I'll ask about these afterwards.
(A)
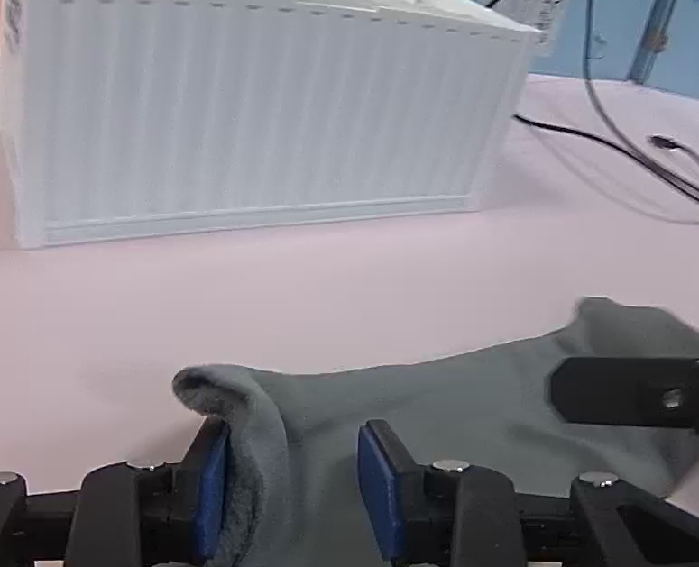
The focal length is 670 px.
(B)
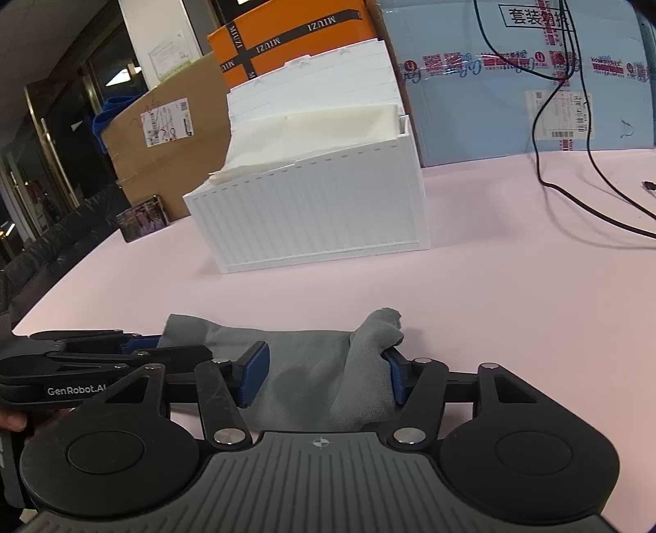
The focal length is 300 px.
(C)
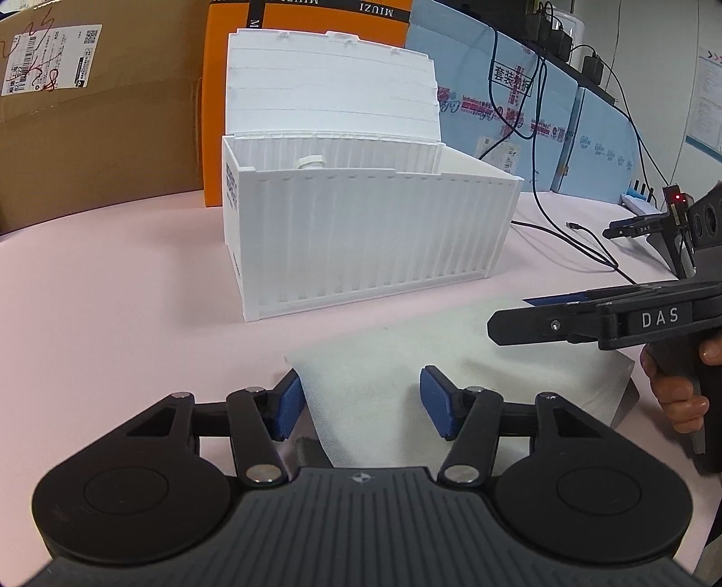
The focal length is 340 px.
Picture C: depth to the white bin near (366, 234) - 20.8 cm.
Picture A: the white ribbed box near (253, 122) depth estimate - 23.9 cm.
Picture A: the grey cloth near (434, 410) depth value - 18.6 cm.
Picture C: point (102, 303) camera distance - 19.2 cm.
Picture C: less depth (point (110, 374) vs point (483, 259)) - Point (110, 374).
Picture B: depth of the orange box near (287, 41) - 30.4 cm.
